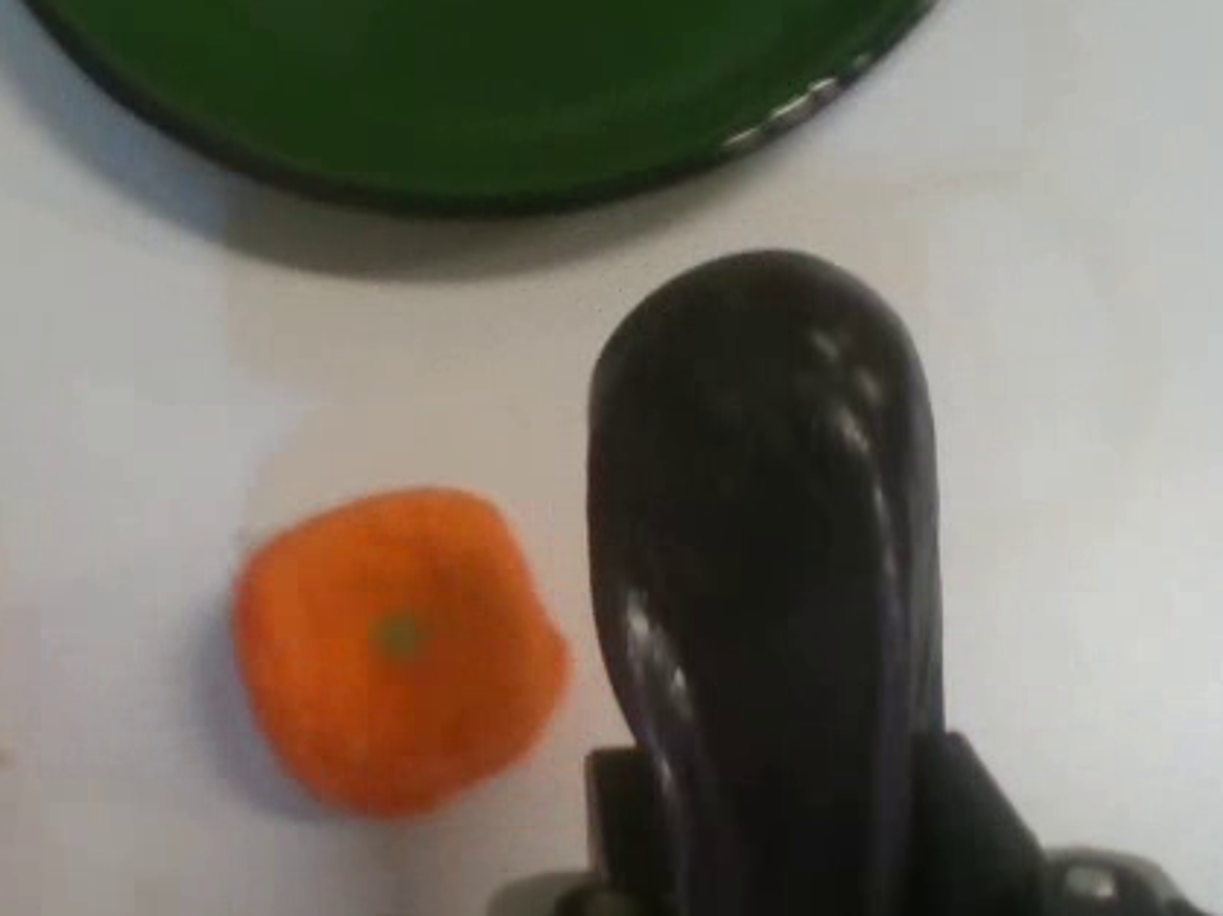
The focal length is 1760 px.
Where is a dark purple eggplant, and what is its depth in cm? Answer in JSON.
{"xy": [763, 430], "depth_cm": 17.5}
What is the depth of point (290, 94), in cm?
35.9
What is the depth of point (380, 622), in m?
0.30
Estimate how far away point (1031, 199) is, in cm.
36.4
